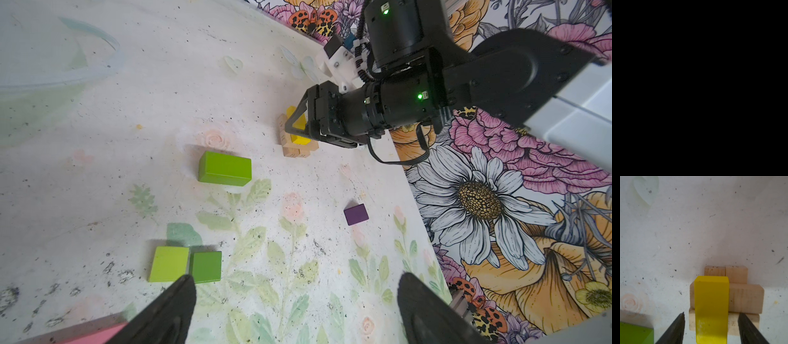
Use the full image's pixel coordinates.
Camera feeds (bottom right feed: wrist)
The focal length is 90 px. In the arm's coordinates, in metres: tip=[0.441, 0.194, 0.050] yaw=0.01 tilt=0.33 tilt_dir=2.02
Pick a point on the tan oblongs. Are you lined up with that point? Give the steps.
Tan oblongs: at (745, 298)
Where the gripper would land: (710, 318)
Gap right in the picture ≈ 0.034 m
Gap up in the picture ≈ 0.020 m
Picture right, in the arm's axes = (cos(yaw), sin(yaw)) = (cos(0.01), sin(0.01)) = (1.000, 0.010)
Picture up, in the arm's axes = (-sin(yaw), cos(yaw)) = (-0.010, 1.000)
Move = gap right × picture right + gap up × picture up = 0.034 × (1.000, 0.010) + 0.020 × (-0.010, 1.000) = (0.034, 0.020) m
Goal = tip + move = (0.441, 0.194) + (0.034, 0.020) = (0.475, 0.214) m
Distance to move = √(0.034² + 0.020²) = 0.039 m
Lined up (within 0.02 m)? 0.039 ≥ 0.02, so no
